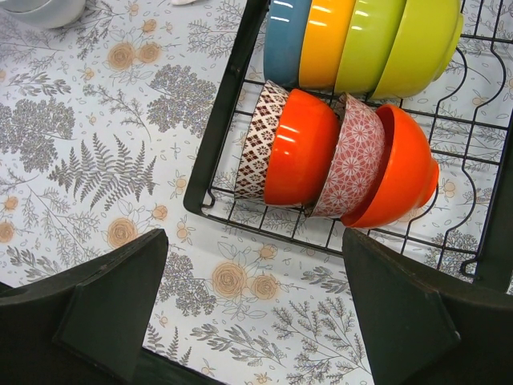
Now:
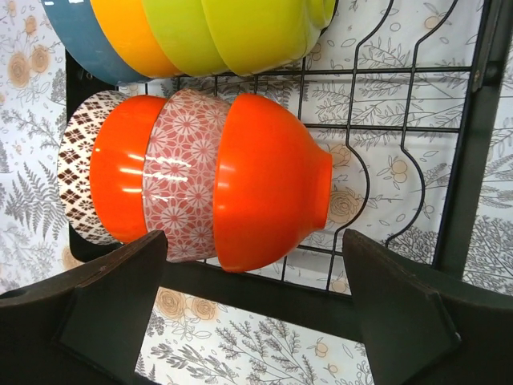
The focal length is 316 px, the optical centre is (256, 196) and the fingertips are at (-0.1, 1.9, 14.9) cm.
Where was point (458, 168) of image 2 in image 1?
[498, 191]
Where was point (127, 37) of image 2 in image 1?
[315, 54]
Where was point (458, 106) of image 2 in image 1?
[490, 153]
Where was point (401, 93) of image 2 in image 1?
[455, 138]
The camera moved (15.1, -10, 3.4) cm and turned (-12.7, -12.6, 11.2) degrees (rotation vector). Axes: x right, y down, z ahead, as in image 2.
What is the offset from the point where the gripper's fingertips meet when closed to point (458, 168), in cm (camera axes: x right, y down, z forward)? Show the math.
Match in image 1: (498, 191)
Lens distortion: small
Corrected for the turn = (498, 191) rotated by (12.7, 12.6, -11.2) degrees = (636, 39)
Disparity in x = 636 − 458 = 178 px
Pixels from centre = 636 − 256 = 380 px
Depth = (focal length × move right − pixels from centre × move ahead) / disparity = (316 × 15.1 − 380 × 3.4) / 178 = (4771.6 − 1292) / 178 = 3479.6 / 178 = 19.5 cm
Right of the camera ≈ 12.6 cm
Down from the camera ≈ -1.8 cm
Offset = (right, down, depth) − fingertips = (12.6, -1.8, 19.5) − (-0.1, 1.9, 14.9) = (12.7, -3.7, 4.6) cm
Between the fingers? no
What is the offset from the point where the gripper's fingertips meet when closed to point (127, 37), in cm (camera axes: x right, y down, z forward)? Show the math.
Match in image 1: (315, 54)
Lens distortion: small
Corrected for the turn = (315, 54) rotated by (12.7, 12.6, -11.2) degrees = (362, -73)
Disparity in x = 362 − 127 = 235 px
Pixels from centre = 362 − 256 = 106 px
Depth = (focal length × move right − pixels from centre × move ahead) / disparity = (316 × 15.1 − 106 × 3.4) / 235 = (4771.6 − 360.4) / 235 = 4411.2 / 235 = 18.8 cm
Right of the camera ≈ -7.8 cm
Down from the camera ≈ -9.6 cm
Offset = (right, down, depth) − fingertips = (-7.8, -9.6, 18.8) − (-0.1, 1.9, 14.9) = (-7.7, -11.5, 3.9) cm
Between the fingers? no
